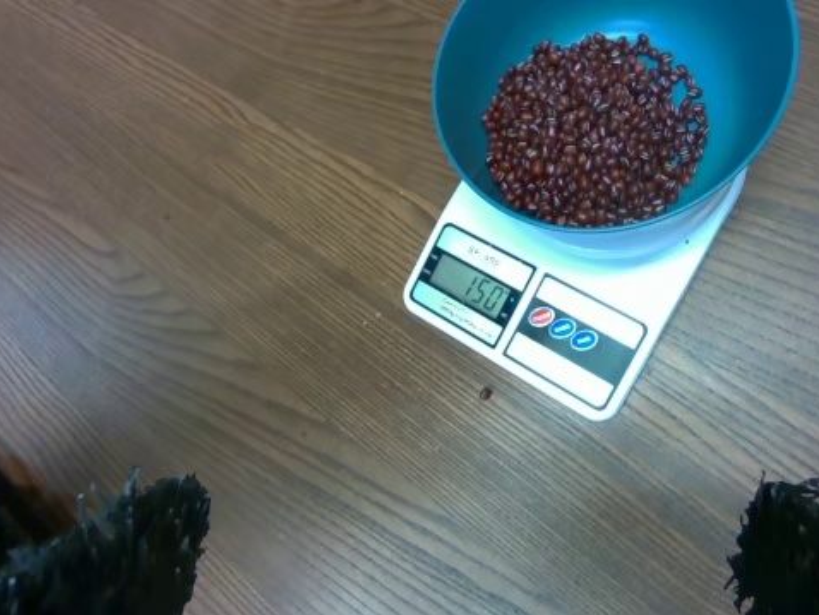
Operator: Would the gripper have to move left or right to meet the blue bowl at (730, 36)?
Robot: right
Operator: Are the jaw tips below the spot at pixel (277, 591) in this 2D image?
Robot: no
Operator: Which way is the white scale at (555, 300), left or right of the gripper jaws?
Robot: right
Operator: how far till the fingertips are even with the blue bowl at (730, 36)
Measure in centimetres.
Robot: 25 cm
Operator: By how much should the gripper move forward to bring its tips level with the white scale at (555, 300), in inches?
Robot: 9 in
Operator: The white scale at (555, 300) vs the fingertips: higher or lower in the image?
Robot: higher
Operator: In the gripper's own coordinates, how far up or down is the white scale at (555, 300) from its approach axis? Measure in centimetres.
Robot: 6 cm down
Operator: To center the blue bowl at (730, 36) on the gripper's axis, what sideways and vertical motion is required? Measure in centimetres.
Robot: 13 cm right / 8 cm up
